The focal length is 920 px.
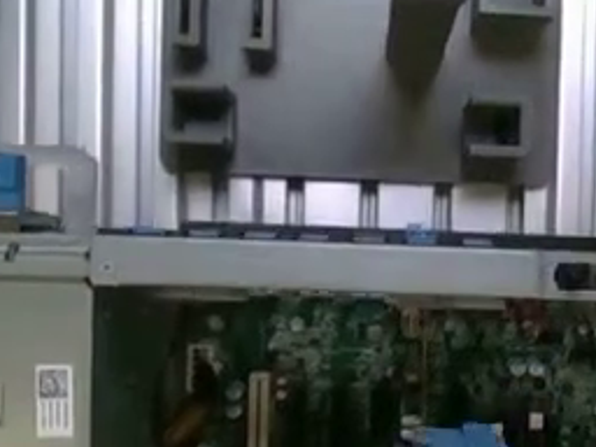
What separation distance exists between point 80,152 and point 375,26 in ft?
0.628

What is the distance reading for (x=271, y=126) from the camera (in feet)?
1.615

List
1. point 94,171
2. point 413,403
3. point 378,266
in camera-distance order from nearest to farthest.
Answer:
point 378,266 → point 94,171 → point 413,403

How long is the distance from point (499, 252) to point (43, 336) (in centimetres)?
16.4

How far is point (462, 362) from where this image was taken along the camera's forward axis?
1.536 ft

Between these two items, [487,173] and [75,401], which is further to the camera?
[487,173]

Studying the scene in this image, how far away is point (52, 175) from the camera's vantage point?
36.2 centimetres

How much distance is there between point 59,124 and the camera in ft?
1.654

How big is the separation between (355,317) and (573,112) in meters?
0.161

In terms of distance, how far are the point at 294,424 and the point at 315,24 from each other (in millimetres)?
208

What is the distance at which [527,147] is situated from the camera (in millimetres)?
452

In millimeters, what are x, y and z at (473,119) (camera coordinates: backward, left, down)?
(-470, -90, -53)

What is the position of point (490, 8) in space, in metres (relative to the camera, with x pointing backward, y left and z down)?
(-0.464, -0.097, -0.107)

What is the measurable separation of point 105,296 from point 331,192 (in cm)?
17.6

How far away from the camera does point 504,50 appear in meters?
0.490

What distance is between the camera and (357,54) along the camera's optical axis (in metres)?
0.494

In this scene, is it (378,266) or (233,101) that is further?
(233,101)

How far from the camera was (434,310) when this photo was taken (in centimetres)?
47.1

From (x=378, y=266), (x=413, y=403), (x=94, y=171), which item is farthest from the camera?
(x=413, y=403)

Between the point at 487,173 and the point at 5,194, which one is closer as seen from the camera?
the point at 5,194

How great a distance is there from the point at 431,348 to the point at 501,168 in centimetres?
10.3

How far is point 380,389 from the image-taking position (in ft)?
1.546

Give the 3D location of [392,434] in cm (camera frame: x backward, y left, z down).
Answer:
(-47.0, -4.9, 11.0)
